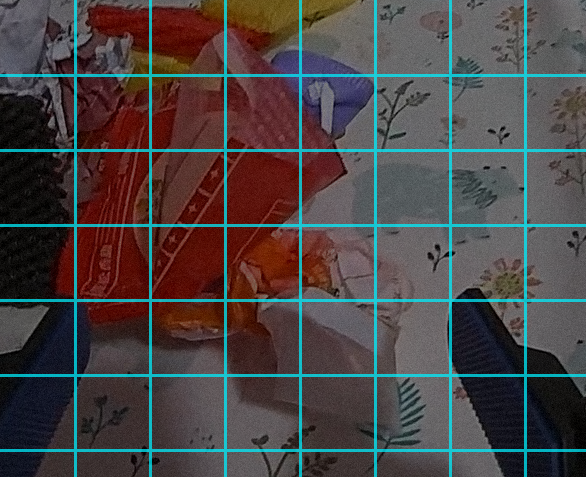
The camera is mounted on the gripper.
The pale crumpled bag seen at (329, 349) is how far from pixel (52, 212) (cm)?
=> 12.0 cm
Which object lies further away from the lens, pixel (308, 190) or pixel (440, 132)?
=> Pixel (440, 132)
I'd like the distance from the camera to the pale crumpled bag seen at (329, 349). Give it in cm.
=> 13.6 cm
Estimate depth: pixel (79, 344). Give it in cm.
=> 10.8 cm
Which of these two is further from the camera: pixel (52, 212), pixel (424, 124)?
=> Pixel (424, 124)
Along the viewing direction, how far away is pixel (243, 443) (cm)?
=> 16.4 cm
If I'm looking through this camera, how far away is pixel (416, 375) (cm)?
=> 16.8 cm
